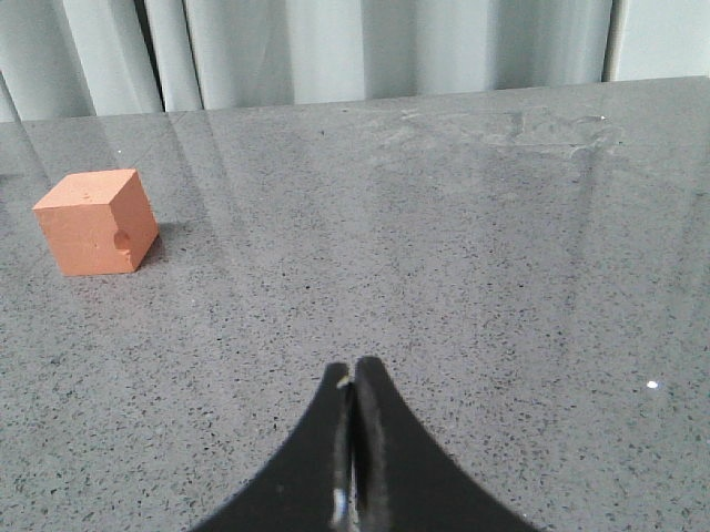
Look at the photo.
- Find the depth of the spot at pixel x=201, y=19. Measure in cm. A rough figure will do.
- 68 centimetres
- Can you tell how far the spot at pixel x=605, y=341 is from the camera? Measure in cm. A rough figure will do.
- 32 centimetres
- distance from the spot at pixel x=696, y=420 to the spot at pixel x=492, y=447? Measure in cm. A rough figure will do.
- 10 centimetres
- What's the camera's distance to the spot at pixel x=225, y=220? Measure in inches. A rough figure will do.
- 19 inches
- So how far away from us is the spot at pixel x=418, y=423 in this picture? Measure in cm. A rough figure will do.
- 8 centimetres
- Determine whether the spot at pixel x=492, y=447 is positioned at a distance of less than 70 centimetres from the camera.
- yes
